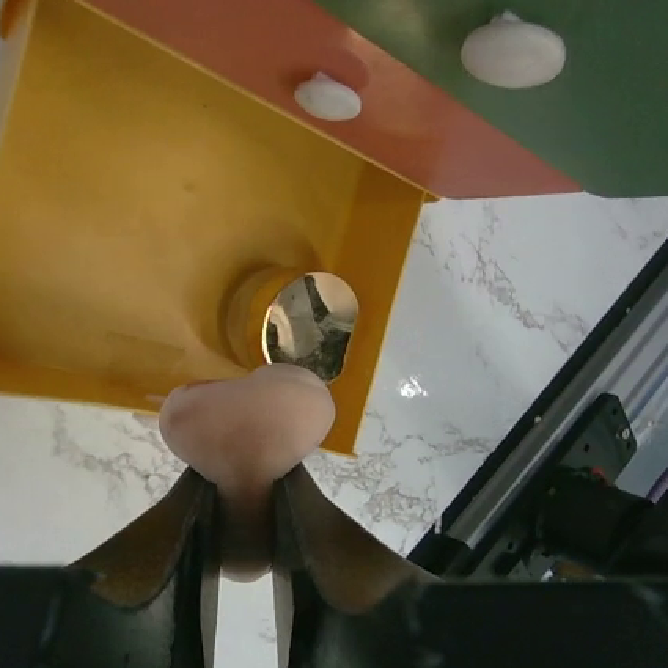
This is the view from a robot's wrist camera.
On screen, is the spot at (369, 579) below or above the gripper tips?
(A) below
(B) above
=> A
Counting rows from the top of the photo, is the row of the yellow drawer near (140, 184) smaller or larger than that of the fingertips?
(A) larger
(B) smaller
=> B
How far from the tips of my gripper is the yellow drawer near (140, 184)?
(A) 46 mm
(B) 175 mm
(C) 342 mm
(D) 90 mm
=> B
